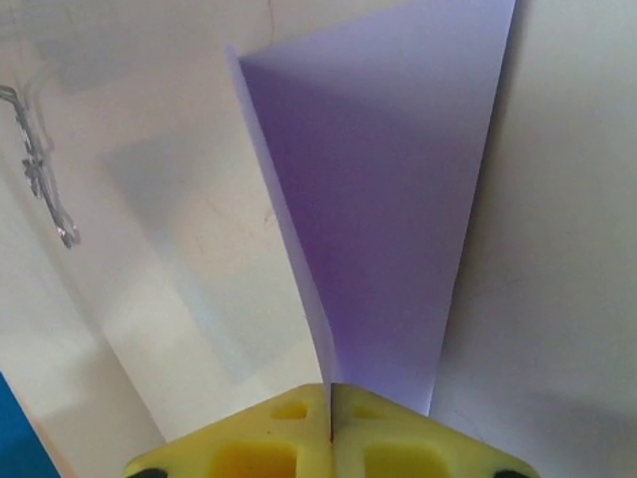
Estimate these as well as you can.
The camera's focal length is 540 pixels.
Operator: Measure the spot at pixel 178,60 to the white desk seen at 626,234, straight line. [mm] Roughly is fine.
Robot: 142mm
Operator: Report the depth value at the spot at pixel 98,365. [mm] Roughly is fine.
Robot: 746mm
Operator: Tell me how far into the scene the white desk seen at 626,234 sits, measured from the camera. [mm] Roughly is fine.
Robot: 80mm
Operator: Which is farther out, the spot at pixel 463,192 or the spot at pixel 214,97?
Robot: the spot at pixel 214,97
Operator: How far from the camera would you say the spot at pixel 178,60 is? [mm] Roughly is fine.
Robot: 172mm
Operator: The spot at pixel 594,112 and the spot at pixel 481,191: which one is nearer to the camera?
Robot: the spot at pixel 594,112
